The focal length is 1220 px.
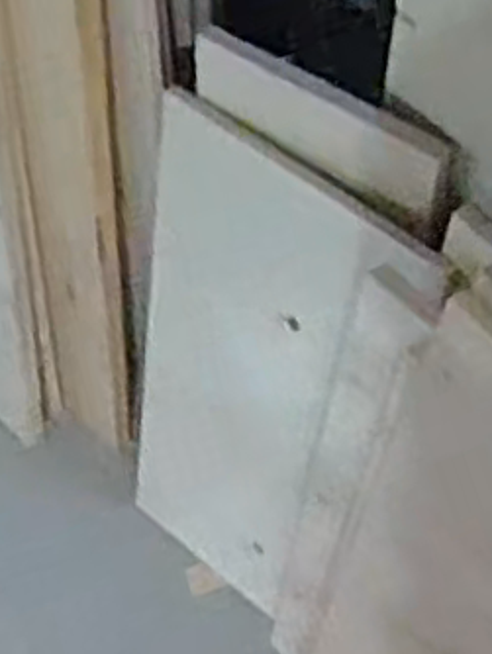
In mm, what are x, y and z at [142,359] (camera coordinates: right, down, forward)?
(-102, 32, 1229)

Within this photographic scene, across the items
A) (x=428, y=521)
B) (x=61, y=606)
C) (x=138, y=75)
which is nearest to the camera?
(x=428, y=521)

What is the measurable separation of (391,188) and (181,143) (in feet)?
0.674

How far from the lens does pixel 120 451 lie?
1.371 metres

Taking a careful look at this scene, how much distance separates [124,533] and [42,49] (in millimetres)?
568

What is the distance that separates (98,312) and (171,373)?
0.097m

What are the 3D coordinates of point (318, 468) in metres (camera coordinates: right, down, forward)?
(0.061, 0.119, 1.026)

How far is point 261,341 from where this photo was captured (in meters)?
1.121

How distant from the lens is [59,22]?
3.111 feet

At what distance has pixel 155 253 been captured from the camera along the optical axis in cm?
112.1

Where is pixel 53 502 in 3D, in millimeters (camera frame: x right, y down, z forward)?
(-213, 196, 1403)

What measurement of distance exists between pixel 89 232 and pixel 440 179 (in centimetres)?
39.2

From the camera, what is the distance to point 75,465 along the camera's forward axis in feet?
4.608

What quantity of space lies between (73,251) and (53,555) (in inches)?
15.11

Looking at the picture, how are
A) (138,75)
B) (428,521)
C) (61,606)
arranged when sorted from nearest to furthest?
1. (428,521)
2. (138,75)
3. (61,606)

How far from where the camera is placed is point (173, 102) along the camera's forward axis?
995mm

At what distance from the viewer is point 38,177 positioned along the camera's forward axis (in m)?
1.117

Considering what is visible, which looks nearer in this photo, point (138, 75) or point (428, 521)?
point (428, 521)

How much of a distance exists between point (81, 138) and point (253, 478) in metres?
0.380

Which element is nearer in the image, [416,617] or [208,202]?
[416,617]

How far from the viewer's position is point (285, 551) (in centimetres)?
120.9

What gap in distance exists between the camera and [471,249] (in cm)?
83.8

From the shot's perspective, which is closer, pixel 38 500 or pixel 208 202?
pixel 208 202
